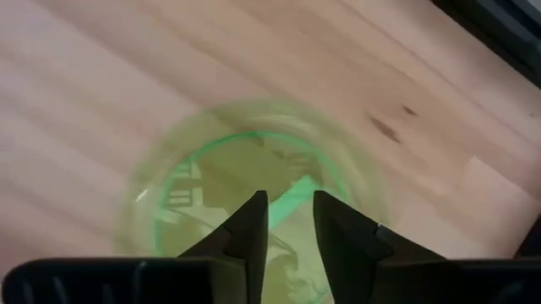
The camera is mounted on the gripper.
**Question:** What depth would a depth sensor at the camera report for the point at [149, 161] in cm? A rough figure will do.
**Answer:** About 16 cm

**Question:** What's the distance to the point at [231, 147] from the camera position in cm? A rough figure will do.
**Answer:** About 17 cm

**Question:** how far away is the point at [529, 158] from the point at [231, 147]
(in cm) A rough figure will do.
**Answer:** About 21 cm

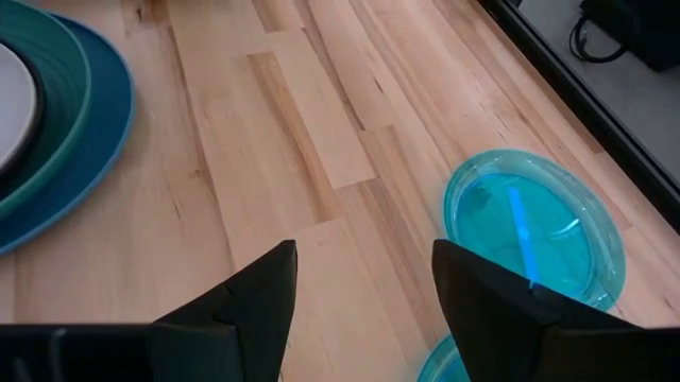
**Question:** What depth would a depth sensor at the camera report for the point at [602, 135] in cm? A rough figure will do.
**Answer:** About 36 cm

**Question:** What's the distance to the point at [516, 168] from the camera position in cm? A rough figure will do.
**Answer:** About 33 cm

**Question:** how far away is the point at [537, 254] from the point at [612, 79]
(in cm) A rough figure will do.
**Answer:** About 201 cm

